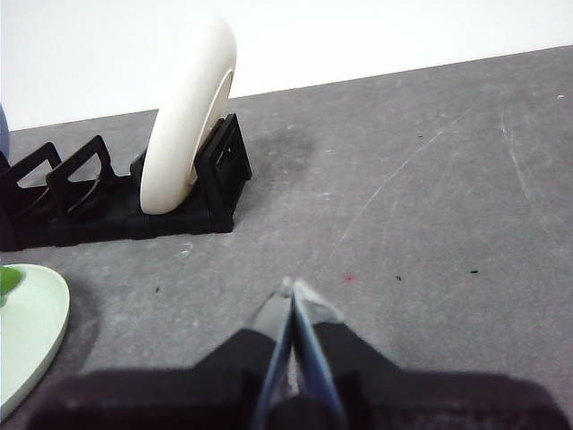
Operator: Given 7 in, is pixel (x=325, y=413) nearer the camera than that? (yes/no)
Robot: yes
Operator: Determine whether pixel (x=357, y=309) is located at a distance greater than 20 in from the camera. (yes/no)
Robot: no
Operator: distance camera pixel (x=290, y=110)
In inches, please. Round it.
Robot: roughly 25 in
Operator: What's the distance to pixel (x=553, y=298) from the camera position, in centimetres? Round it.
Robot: roughly 26 cm
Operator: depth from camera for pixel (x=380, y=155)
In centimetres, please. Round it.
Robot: roughly 46 cm
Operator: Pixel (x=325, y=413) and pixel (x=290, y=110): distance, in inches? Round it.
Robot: roughly 24 in
